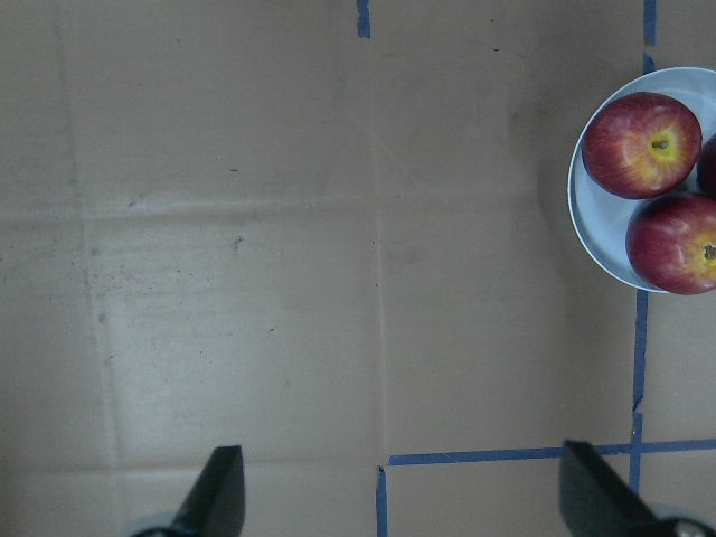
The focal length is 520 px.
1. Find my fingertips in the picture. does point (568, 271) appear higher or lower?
Point (568, 271) is higher in the picture.
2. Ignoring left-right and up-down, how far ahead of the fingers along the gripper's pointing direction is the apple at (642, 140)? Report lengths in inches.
8.8 inches or so.
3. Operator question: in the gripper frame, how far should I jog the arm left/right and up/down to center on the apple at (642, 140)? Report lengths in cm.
The gripper should go 18.6 centimeters right and 12.8 centimeters up.
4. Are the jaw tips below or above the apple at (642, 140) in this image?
The jaw tips appear below the apple at (642, 140) in the image.
